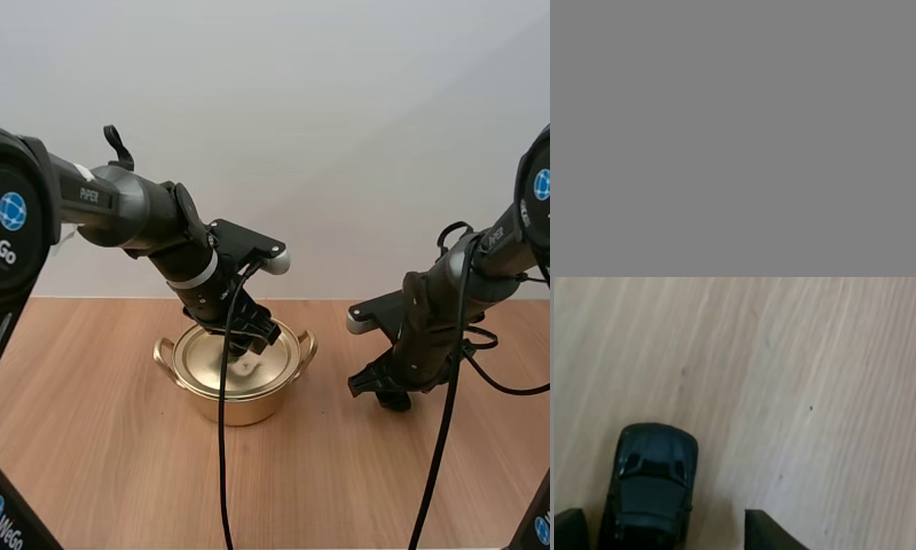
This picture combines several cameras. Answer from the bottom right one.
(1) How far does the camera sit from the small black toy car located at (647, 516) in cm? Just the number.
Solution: 10.4
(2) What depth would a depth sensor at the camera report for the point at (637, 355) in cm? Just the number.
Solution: 13.0
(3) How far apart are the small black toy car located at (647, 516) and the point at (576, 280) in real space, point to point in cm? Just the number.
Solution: 9.1
